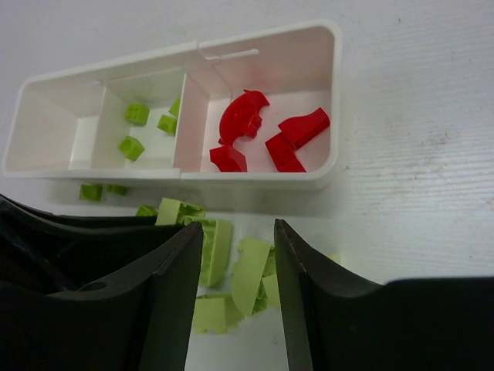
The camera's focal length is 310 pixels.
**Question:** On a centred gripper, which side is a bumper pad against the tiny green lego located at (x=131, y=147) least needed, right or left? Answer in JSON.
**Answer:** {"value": "right"}

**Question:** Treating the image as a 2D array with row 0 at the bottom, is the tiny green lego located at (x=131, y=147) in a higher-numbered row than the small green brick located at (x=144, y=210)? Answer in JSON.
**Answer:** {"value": "yes"}

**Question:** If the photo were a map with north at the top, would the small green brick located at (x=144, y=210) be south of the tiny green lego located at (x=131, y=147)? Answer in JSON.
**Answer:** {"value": "yes"}

